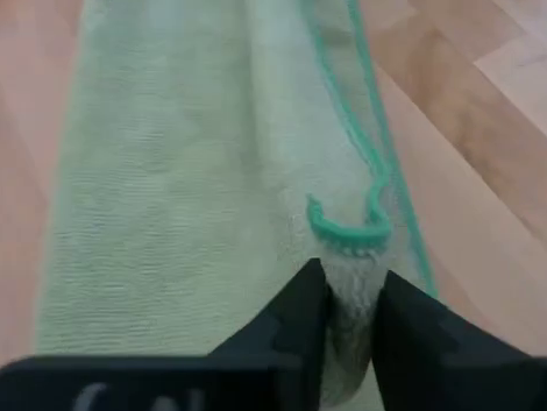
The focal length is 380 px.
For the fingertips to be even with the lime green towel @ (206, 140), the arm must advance 90 millimeters.
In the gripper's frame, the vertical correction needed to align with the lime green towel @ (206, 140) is 22 millimeters up.
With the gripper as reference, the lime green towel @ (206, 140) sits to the left.
